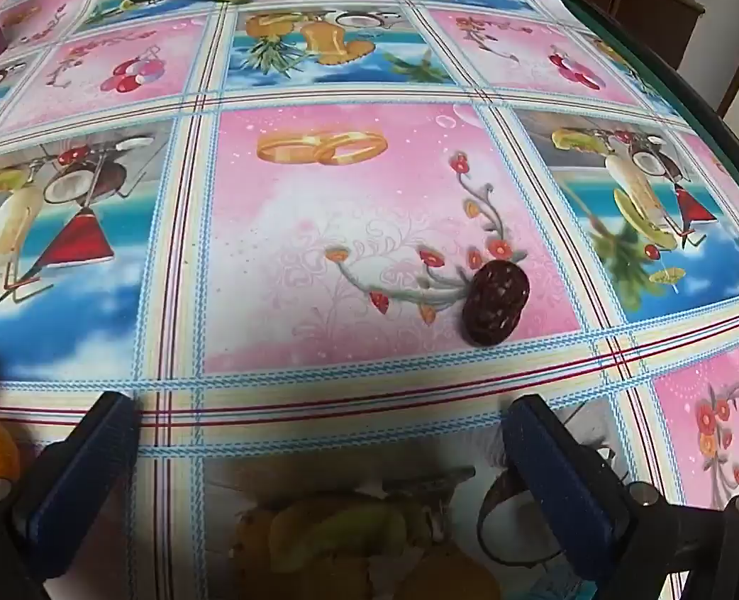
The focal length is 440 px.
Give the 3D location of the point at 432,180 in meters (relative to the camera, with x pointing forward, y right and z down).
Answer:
(0.170, 0.026, -0.047)

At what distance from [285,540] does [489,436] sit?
0.202 ft

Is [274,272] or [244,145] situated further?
[244,145]

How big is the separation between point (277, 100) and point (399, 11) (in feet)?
0.536

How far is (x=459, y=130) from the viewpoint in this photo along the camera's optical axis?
0.626 ft

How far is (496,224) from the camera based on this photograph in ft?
0.526

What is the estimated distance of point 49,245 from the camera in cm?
13.5

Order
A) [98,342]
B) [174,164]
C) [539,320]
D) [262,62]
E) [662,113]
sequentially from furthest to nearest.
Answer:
[662,113], [262,62], [174,164], [539,320], [98,342]

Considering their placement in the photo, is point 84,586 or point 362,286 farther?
point 362,286

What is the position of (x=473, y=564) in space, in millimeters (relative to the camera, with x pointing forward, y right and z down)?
(97, 29, 68)

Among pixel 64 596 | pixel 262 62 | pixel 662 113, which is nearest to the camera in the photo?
pixel 64 596

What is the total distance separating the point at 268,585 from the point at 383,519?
0.110 ft

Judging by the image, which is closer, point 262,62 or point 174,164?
point 174,164

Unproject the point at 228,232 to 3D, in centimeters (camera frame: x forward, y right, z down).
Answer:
(14.5, -4.9, -2.3)

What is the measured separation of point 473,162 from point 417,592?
162 millimetres

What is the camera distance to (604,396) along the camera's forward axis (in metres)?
0.126

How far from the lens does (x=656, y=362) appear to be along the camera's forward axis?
0.134 m

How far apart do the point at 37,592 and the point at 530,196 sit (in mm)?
195

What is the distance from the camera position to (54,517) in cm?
5.7

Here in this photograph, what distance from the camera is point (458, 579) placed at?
0.308 feet

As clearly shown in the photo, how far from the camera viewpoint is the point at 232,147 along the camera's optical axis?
0.557 ft

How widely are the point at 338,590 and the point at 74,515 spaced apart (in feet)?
0.209

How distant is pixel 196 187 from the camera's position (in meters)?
0.156
